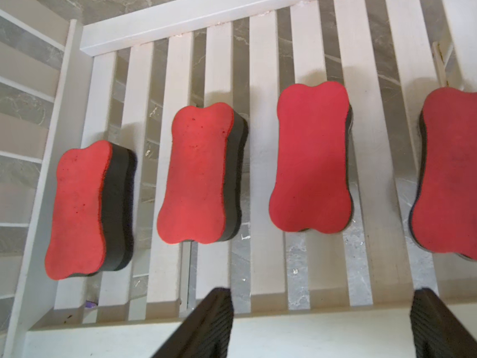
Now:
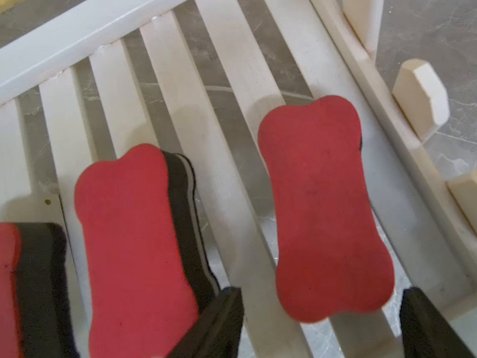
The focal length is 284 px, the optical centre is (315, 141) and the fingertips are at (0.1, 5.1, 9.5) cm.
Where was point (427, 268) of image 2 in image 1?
out of view
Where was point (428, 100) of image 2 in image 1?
out of view
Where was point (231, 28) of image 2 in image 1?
[408, 15]
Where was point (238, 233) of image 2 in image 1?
[376, 172]
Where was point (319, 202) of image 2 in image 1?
[463, 169]
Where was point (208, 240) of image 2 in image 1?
[349, 170]
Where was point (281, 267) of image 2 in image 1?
[419, 204]
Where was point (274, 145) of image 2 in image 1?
[435, 115]
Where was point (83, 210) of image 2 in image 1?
[281, 112]
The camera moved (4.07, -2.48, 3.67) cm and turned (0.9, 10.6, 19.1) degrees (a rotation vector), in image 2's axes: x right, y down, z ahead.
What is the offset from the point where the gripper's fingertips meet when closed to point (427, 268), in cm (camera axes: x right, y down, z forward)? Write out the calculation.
Match in image 1: out of view, so can't triangulate
Depth by eye ≈ 10.6 cm
Right of the camera ≈ 4.1 cm
Down from the camera ≈ 4.4 cm
From the fingertips = (right, down, depth) - fingertips = (4.1, 4.4, 10.6) - (0.1, 5.1, 9.5) = (4.0, -0.7, 1.1) cm
Between the fingers? maybe
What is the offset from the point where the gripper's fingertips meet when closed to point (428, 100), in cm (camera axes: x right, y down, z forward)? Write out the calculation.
Match in image 1: out of view, so can't triangulate
Depth by eye ≈ 8.5 cm
Right of the camera = (x - centre x) · depth / focal length = (428 - 315) · 8.5 / 284 = 3.4 cm
Down from the camera = (y - centre y) · depth / focal length = (100 - 141) · 8.5 / 284 = -1.2 cm
From the fingertips = (right, down, depth) - fingertips = (3.4, -1.2, 8.5) - (0.1, 5.1, 9.5) = (3.3, -6.3, -1.0) cm
Between the fingers? no
